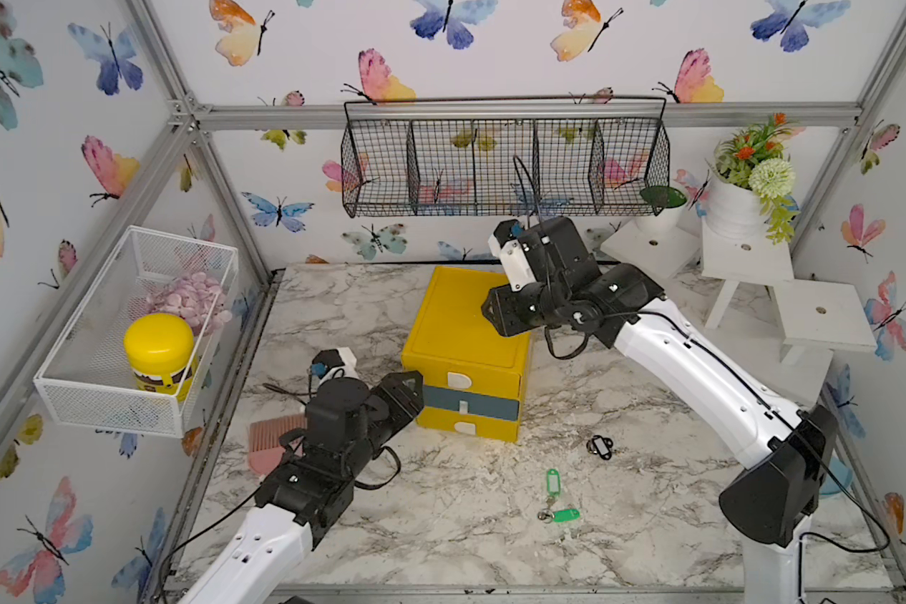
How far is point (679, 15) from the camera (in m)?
0.859
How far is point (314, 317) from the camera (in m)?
1.166
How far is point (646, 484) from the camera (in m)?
0.925
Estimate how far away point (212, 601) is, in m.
0.463
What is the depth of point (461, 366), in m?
0.822
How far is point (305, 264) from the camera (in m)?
1.261
